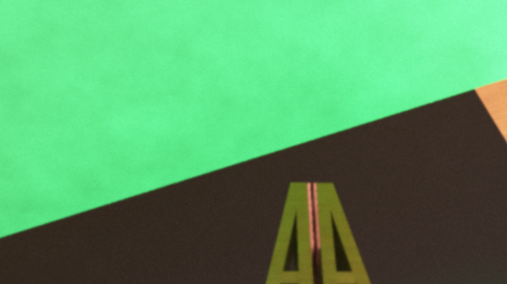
I need to line up with the spot at (140,6). How far sideways? Roughly is fine. Left by 11 cm.
Give the straight-line distance between the spot at (120,22) and the tool tip. Roughly is fine. About 35 cm.
From fingertips to the spot at (445,47), what's the distance? Roughly is fine. About 38 cm.
Looking down the gripper's axis, how far ahead of the tips is the spot at (140,6)? Roughly is fine. About 30 cm.
